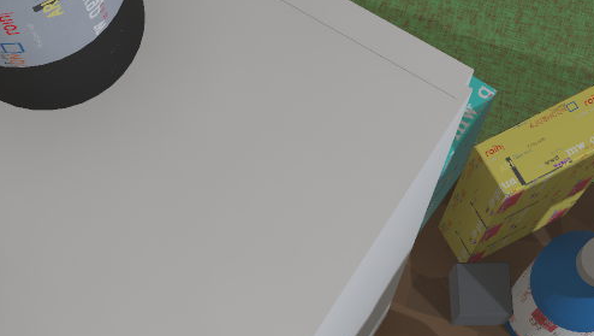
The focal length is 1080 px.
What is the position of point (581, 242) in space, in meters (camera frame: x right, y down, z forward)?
(0.182, 0.048, 0.701)

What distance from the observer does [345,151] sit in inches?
16.19

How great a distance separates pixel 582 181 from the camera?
752 millimetres

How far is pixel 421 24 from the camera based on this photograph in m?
1.65

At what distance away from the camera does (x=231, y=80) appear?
1.381 feet

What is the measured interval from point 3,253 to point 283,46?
13.4 centimetres

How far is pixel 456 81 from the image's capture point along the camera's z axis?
420mm

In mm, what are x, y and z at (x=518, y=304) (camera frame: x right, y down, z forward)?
(156, 96, 768)

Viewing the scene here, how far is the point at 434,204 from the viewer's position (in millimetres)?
810

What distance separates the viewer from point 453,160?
0.73 meters

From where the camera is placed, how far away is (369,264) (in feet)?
1.43

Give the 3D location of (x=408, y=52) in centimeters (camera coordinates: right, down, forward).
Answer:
(4.3, -4.5, 42.4)

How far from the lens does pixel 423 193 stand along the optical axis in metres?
0.49
